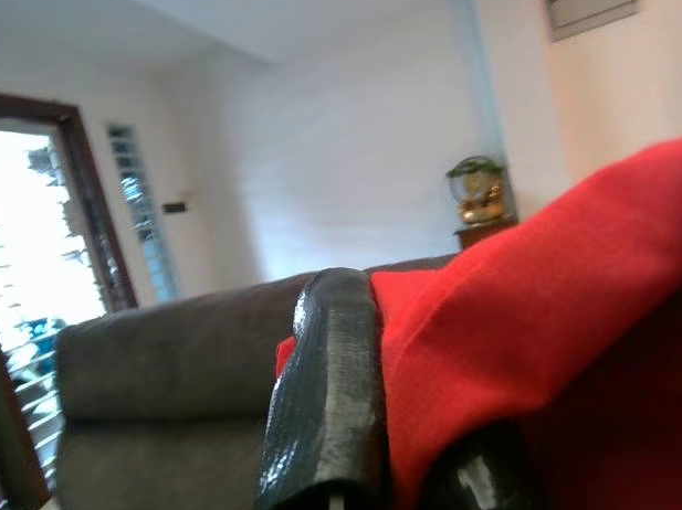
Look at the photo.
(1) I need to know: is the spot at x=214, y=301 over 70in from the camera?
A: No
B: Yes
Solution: A
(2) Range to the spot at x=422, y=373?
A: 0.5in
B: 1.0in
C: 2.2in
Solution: C
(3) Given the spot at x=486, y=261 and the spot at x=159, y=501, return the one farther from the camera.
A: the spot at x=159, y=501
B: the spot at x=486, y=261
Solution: A
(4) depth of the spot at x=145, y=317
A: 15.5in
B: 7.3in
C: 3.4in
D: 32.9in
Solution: D
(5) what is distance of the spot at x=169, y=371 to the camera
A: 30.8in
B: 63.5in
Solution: A
